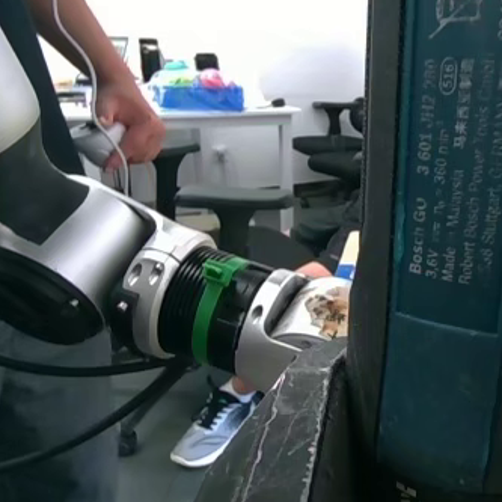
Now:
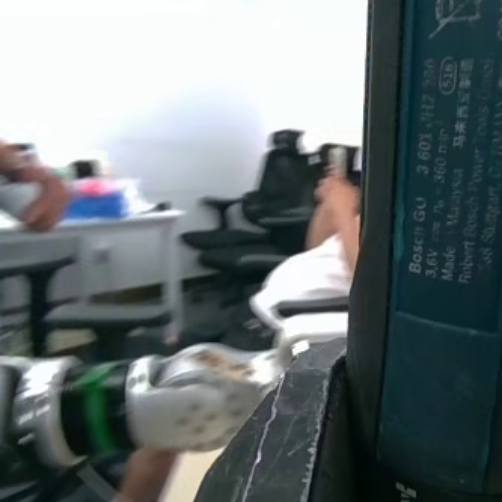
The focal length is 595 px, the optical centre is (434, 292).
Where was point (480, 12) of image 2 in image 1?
moved
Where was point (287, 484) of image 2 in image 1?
on the gripper
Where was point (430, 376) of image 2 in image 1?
on the gripper
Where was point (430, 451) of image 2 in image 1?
on the gripper
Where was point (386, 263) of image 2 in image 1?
on the gripper
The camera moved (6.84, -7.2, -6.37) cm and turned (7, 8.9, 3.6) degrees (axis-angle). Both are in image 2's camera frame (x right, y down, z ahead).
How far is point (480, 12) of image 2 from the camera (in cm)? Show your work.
In image 1: it moved, so can't triangulate
Depth by eye ~ 5.7 cm
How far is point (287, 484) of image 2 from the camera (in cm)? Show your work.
In image 1: it moves with the camera, so can't triangulate
Depth by eye ~ 5.9 cm
